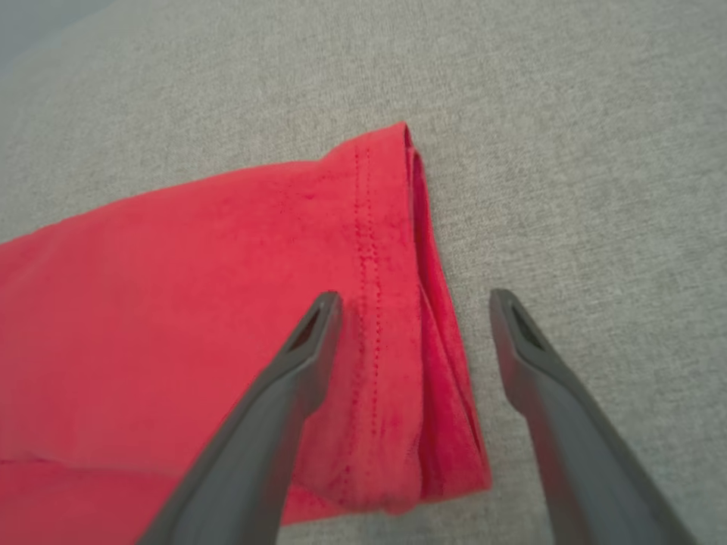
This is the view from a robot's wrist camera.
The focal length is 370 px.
Question: How much distance separates the camera from the spot at (165, 283) in cm?
Answer: 15.0 centimeters.

Question: Tell me the distance from the viewpoint to the stitched hem at (369, 250). I need it in cm.
Answer: 12.2 centimeters.

Question: Which one is less deep in the scene, the spot at (563, 112) or the spot at (556, 332)?
Answer: The spot at (556, 332).

Question: Find which of the spot at (266, 49) and the spot at (270, 269) lies farther from the camera.
Answer: The spot at (266, 49).

Question: How far away from the viewer does the spot at (287, 217) sit in cm?
Answer: 14.0 centimeters.

Question: Report the depth value at the spot at (584, 107). I need it in cm.
Answer: 12.4 centimeters.

Question: how far is the stitched hem at (369, 250) from the spot at (584, 107) in real life
I need it in cm.
Answer: 9.2 centimeters.

Question: how far is it the spot at (287, 217) to the spot at (165, 283)
I need it in cm.
Answer: 5.5 centimeters.

